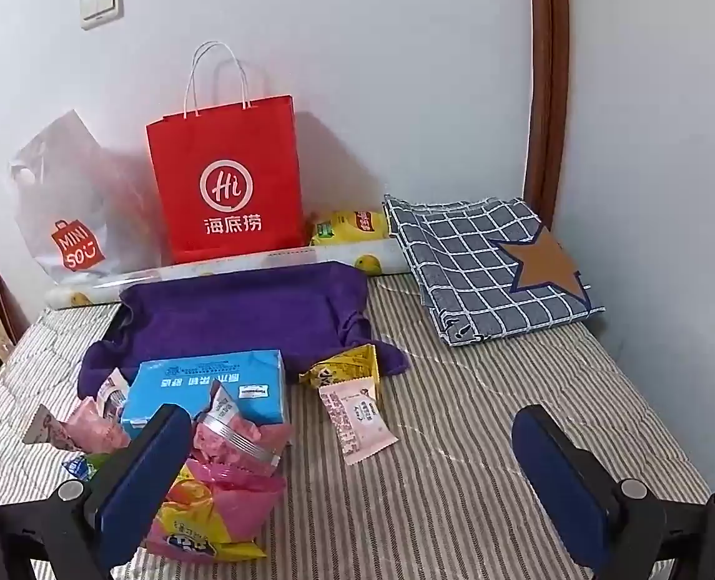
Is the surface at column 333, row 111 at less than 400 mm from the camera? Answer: No.
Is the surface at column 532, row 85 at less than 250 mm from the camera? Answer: No.
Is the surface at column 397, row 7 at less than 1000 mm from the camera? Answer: Yes.
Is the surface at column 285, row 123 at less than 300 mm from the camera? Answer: No.
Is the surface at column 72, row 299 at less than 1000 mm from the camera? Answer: Yes.
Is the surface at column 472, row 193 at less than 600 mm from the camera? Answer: No.
